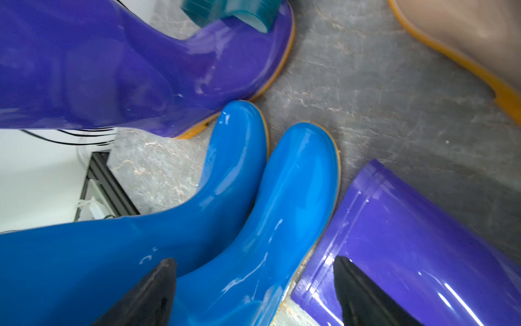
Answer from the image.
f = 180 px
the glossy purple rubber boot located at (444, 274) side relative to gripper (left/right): Right
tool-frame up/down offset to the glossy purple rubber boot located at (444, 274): 2.5 cm down
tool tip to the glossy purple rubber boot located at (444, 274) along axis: 1.3 cm
